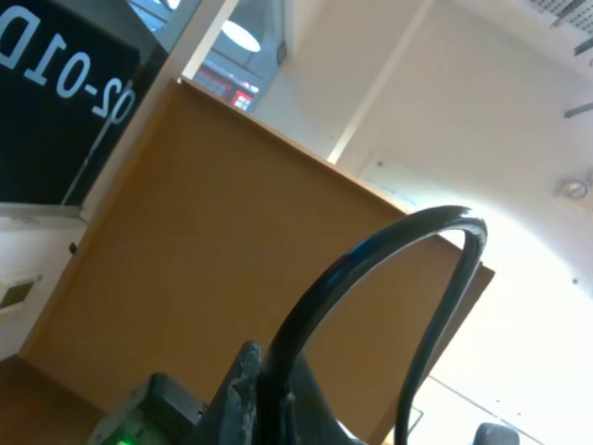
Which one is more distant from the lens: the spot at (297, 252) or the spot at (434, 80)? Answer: Comparing the spot at (434, 80) and the spot at (297, 252), the more distant object is the spot at (434, 80).
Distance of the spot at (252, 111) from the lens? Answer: The camera sees the spot at (252, 111) at a depth of 1.93 metres.
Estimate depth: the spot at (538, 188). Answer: The estimated depth of the spot at (538, 188) from the camera is 2.05 metres.
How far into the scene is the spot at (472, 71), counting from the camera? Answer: From where the picture was taken, the spot at (472, 71) is about 2.00 metres away.
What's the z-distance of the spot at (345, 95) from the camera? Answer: Relative to the camera, the spot at (345, 95) sits at a depth of 1.91 metres.
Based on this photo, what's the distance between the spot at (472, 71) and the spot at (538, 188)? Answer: The estimated distance from the spot at (538, 188) to the spot at (472, 71) is 0.67 metres.
